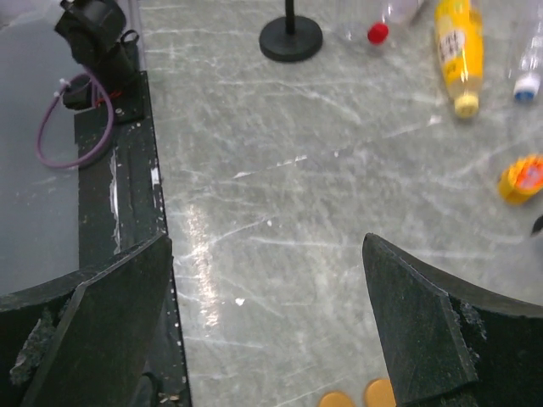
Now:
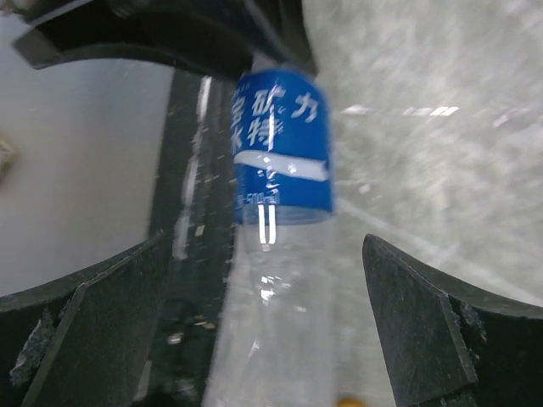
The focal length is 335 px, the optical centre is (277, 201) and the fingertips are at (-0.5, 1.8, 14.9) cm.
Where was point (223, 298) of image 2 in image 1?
[181, 361]
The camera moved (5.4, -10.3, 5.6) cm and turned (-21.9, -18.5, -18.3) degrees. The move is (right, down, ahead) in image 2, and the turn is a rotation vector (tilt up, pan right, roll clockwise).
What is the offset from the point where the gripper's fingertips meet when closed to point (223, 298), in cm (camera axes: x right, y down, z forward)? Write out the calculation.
In image 1: (181, 361)
Lens distortion: small
Without the rotation = (181, 361) rotated by (21.9, 18.5, 18.3) degrees = (274, 203)
Shift in y = 203 - 298 = -95 px
Pixels from centre = 203 - 201 = 2 px
Depth = (focal length · move down - pixels from centre · move ahead) / shift = (335 · (-10.3) - 2 · 5.6) / (-95) = (-3450.5 - 11.2) / (-95) = -3461.7 / (-95) = 36.4 cm
Right of the camera = (x - centre x) · depth / focal length = (223 - 277) · 36.4 / 335 = -5.9 cm
Down from the camera = (y - centre y) · depth / focal length = (298 - 201) · 36.4 / 335 = 10.5 cm
Offset = (right, down, depth) - fingertips = (-5.9, 10.5, 36.4) - (-0.5, 1.8, 14.9) = (-5.4, 8.7, 21.5) cm
Between the fingers? no
